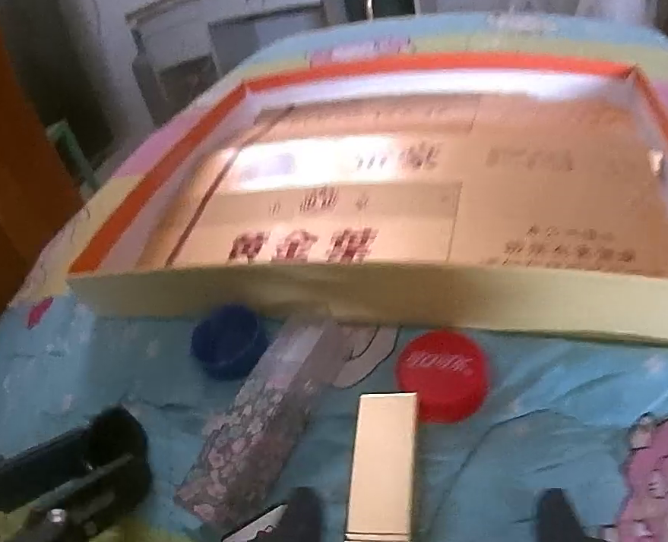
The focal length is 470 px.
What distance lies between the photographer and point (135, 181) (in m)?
0.36

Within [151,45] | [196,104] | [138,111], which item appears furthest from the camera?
[138,111]

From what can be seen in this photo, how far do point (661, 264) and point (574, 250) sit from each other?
0.04 meters

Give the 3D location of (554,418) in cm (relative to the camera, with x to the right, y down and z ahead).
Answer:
(6.8, 4.5, 12.8)

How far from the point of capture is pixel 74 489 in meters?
0.13

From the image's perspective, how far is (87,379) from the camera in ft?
0.67

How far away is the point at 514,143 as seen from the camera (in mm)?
245

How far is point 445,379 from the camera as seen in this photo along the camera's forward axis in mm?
139

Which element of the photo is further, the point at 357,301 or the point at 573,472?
the point at 357,301

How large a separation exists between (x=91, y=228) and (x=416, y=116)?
0.24m

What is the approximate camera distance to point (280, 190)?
26.2 centimetres

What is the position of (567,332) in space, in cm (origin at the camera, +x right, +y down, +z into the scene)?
(8.0, 1.9, 14.7)

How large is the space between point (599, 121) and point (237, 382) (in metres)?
0.26

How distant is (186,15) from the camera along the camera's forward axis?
5.428 ft

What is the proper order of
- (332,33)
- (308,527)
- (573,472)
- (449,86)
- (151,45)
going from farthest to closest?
(151,45)
(332,33)
(449,86)
(573,472)
(308,527)

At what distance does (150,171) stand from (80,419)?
155 mm

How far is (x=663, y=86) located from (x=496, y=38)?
0.613 feet

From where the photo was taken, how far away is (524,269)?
0.14 meters

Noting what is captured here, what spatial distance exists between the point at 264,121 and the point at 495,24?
1.052 feet

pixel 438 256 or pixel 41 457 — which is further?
pixel 438 256

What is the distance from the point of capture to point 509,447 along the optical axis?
127mm

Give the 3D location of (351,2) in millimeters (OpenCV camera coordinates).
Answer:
(9, -1032, 1585)

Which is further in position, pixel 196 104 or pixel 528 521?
pixel 196 104
